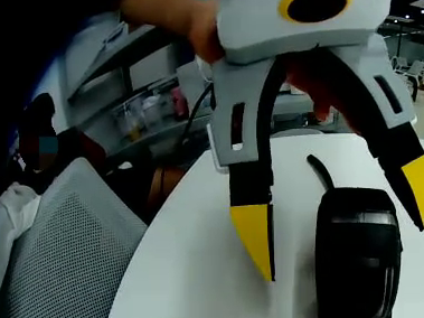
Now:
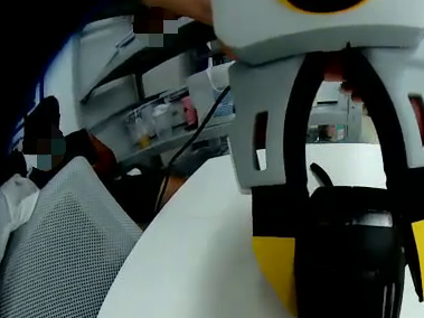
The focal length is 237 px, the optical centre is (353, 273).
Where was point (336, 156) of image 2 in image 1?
[330, 146]
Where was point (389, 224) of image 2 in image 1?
[388, 221]
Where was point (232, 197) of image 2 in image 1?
hidden
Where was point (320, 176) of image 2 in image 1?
[316, 166]
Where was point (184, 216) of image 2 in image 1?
[186, 209]
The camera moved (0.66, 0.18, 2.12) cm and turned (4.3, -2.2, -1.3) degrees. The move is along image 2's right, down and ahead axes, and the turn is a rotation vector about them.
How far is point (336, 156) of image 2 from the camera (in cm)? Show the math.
Match in image 1: (330, 146)
Lens distortion: too large to triangulate
Depth ≈ 33.1 cm
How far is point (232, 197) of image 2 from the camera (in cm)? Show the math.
Match in image 1: hidden, so can't triangulate
Depth ≈ 25.1 cm
